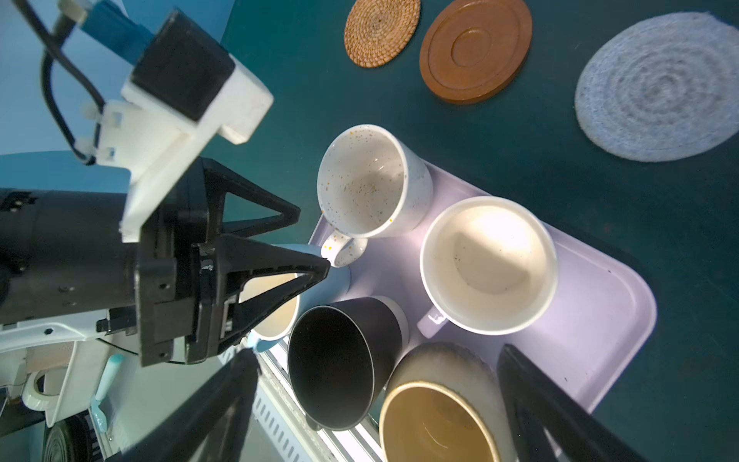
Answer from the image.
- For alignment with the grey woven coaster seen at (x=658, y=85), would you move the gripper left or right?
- Right
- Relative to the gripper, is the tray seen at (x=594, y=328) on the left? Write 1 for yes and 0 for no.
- 0
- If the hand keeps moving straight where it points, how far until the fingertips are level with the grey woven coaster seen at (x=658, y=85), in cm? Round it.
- Roughly 16 cm
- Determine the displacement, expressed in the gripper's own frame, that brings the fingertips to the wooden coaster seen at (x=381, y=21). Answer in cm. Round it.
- 2 cm right, 14 cm up, 34 cm forward
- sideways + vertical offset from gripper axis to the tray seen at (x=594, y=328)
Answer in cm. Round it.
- 19 cm right, 9 cm down
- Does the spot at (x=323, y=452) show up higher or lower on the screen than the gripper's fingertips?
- Lower
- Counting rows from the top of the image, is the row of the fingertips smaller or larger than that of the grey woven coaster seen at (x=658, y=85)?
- Larger
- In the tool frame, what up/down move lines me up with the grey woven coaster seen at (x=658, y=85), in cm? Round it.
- 8 cm up
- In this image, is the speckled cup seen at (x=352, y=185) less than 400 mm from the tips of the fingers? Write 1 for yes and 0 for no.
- 1
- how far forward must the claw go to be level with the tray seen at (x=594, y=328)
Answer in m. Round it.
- Roughly 0.09 m
